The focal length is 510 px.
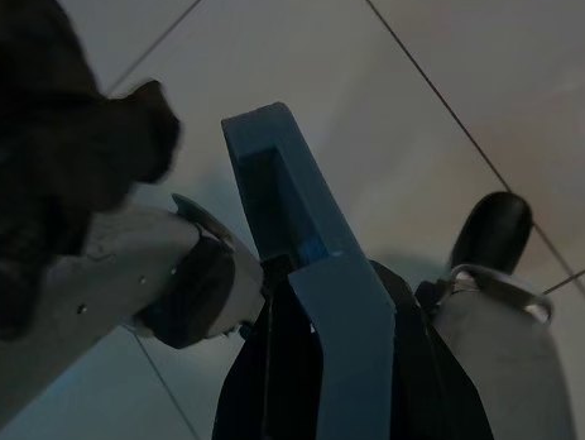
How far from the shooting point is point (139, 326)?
328mm

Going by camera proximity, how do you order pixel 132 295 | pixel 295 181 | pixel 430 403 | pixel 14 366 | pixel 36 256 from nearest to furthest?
pixel 430 403, pixel 295 181, pixel 36 256, pixel 14 366, pixel 132 295

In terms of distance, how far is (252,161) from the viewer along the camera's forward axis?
4.18 inches

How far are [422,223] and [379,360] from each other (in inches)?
22.85

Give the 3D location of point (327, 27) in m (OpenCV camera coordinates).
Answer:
(0.046, -0.250, 0.657)

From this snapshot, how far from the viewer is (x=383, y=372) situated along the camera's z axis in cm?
6.8

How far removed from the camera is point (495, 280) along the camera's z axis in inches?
12.20

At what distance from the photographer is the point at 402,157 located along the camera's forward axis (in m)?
0.630

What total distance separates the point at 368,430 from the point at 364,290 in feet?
0.064

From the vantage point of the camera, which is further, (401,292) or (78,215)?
(78,215)

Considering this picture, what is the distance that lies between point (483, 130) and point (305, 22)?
0.882 feet

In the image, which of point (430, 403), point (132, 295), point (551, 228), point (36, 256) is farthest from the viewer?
point (551, 228)

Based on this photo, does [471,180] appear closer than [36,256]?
No

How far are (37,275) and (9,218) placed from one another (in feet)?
0.063

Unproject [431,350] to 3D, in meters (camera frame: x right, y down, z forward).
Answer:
(0.020, 0.019, 0.074)

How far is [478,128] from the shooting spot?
23.59 inches

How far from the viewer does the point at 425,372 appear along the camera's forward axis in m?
0.070

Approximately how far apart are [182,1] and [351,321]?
754 millimetres

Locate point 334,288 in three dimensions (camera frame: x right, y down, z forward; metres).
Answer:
(0.006, 0.010, 0.075)

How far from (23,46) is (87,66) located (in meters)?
0.027

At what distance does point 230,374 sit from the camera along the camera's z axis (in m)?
0.073

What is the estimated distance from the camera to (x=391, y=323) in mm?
72

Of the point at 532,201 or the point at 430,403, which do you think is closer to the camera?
the point at 430,403
